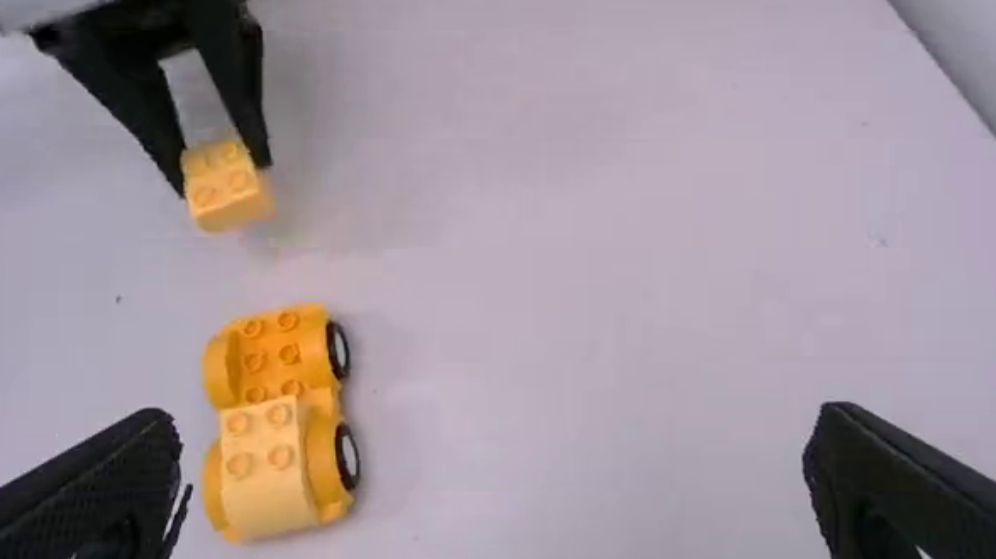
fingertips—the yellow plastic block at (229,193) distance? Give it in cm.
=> 23.2
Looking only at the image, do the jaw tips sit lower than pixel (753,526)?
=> no
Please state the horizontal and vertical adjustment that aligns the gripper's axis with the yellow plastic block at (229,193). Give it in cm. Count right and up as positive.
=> -11.8, -5.2
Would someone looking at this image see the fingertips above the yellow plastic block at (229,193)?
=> no
